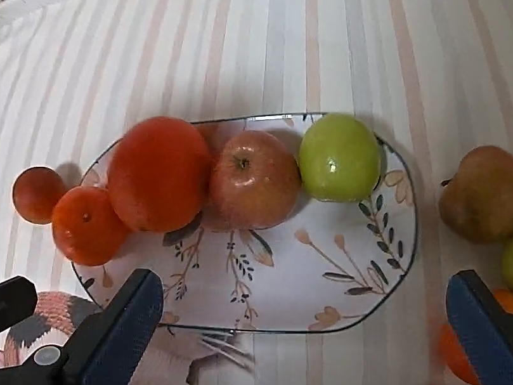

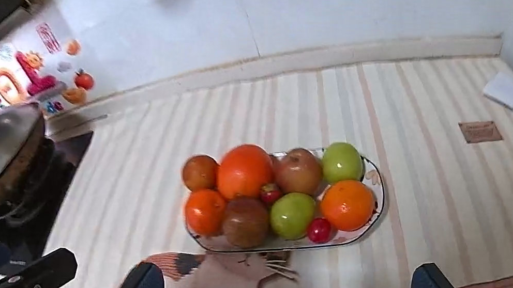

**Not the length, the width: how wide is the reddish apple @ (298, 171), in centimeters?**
6.1 cm.

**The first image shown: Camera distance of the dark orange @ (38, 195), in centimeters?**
28.9 cm.

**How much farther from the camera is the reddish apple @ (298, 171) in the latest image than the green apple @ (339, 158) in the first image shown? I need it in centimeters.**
15.6 cm.

